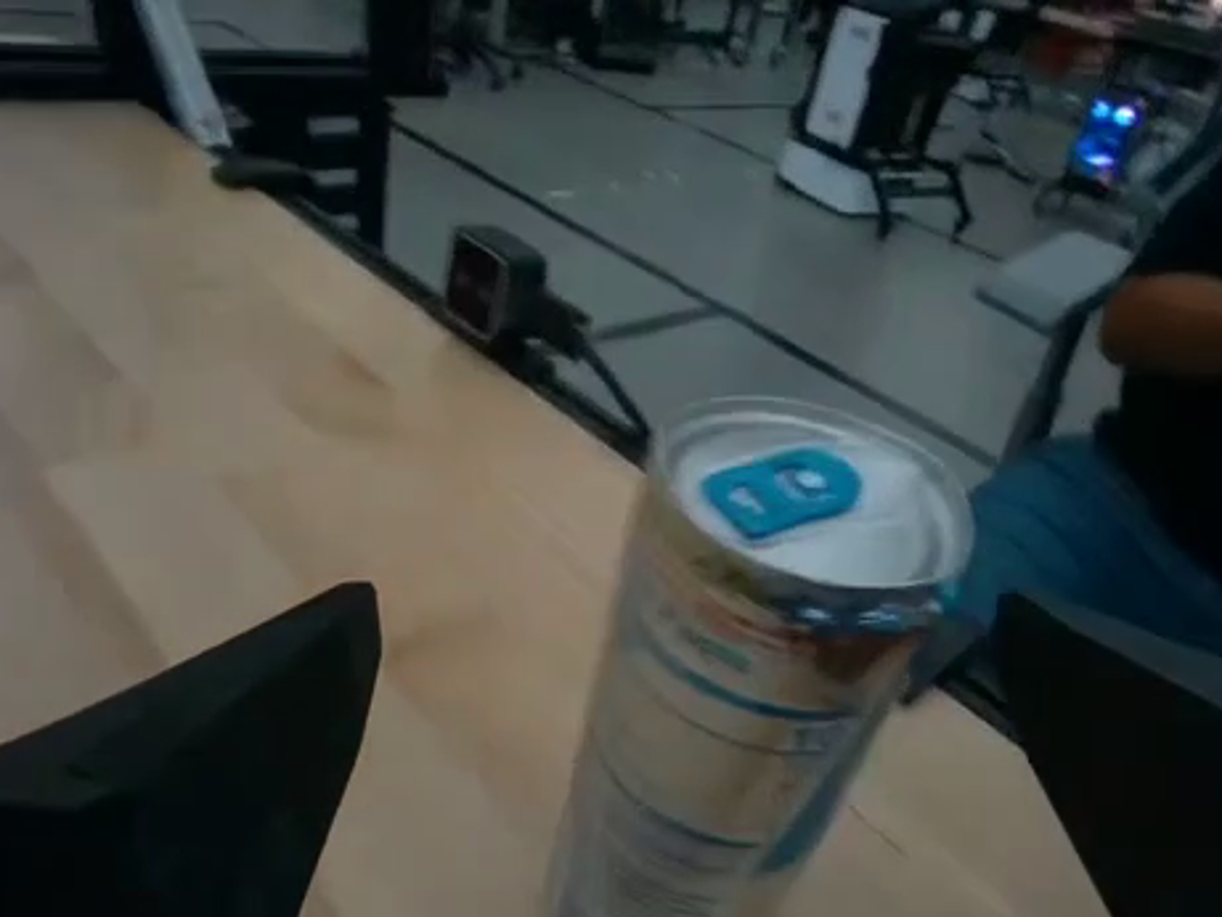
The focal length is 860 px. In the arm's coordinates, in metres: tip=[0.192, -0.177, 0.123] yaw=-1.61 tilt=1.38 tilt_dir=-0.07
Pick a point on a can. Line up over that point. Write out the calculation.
Can: at (764, 661)
Where the gripper would land: below the image
Gap right in the image ≈ 0.013 m
Gap up in the image ≈ 0.016 m
Image right, in the arm's axes = (cos(yaw), sin(yaw)) = (cos(-1.61), sin(-1.61)) = (-0.039, -0.999)
Image up, in the arm's axes = (-sin(yaw), cos(yaw)) = (0.999, -0.039)
Move = gap right · image right + gap up · image up = 0.013 · (-0.039, -0.999) + 0.016 · (0.999, -0.039) = (0.015, -0.014) m
Goal = tip + move = (0.192, -0.177) + (0.015, -0.014) = (0.207, -0.191) m
Distance to move = √(0.015² + (-0.014)²) = 0.021 m
Lined up to begin with (within 0.02 m)? 0.021 ≥ 0.02, so no
